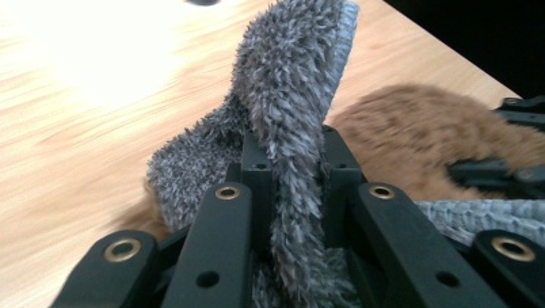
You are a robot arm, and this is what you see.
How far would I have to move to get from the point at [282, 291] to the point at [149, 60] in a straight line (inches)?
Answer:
11.1
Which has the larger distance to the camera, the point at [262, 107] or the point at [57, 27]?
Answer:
point at [57, 27]
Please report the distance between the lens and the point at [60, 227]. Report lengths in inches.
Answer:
7.7
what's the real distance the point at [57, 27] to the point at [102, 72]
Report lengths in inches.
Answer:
3.2
